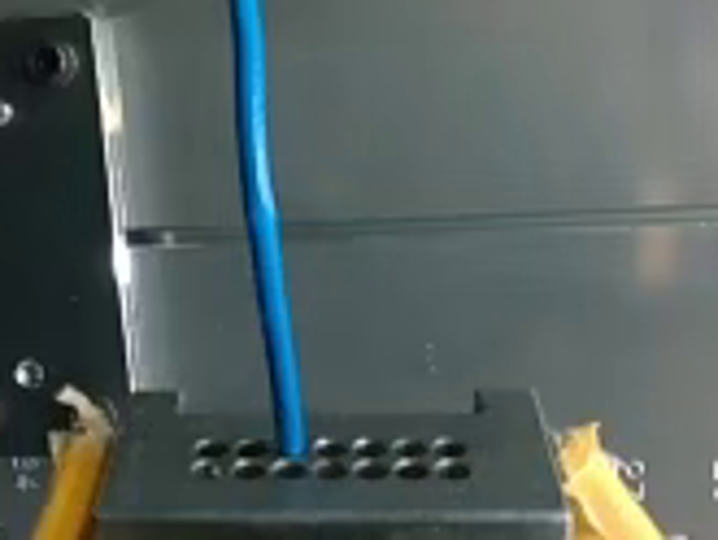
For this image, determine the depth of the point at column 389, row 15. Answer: ~0.271 m.
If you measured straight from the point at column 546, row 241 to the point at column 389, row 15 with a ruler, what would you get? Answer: ~0.057 m.
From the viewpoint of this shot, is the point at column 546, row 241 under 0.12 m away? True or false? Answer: False.
